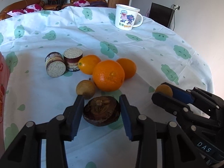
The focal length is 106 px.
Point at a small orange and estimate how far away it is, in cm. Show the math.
Location: (88, 64)
Opposite edges: (82, 72), (94, 54)
Apparent span = √((94 − 82)² + (72 − 54)²) = 22 px
Real span ≈ 3.3 cm
Distance = focal length × real span ÷ apparent span = 106 × 3.3 ÷ 22 = 15.9 cm
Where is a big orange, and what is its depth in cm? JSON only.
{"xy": [108, 75], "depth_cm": 13.8}
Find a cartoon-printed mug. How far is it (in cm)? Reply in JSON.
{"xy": [126, 17], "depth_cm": 36.2}
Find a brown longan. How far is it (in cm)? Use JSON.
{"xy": [86, 89], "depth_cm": 13.2}
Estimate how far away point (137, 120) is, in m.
0.07
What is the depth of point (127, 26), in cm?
39.1
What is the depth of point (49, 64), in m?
0.15
